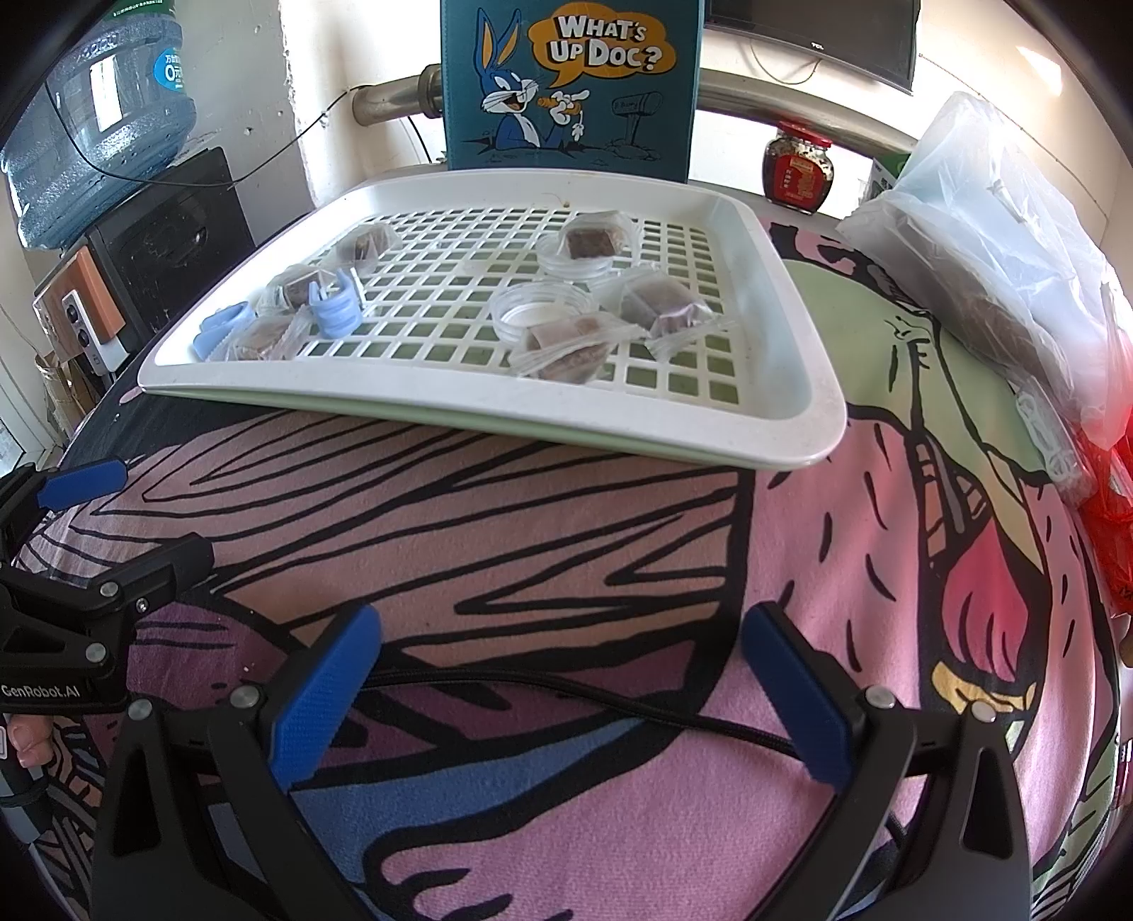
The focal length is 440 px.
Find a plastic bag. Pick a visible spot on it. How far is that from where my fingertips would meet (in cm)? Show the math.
Where the fingertips would meet: pixel (565, 598), depth ≈ 12.9 cm
Plastic bag: pixel (572, 350), depth ≈ 11.7 cm
Ahead = object depth - fingertip depth = 11.7 - 12.9 = -1.2 cm
Right of the fingertips ≈ 0.2 cm
Down from the fingertips ≈ -7.2 cm
Total distance = √(ahead² + right² + down²) = √((-1.2)² + 0.2² + (-7.2)²) = 7.3 cm
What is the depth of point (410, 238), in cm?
23.9
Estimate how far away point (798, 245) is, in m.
0.26
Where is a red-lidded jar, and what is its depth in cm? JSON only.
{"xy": [796, 161], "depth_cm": 30.9}
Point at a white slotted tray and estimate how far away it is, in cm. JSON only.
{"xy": [753, 394], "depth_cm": 14.8}
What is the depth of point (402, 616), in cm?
11.1
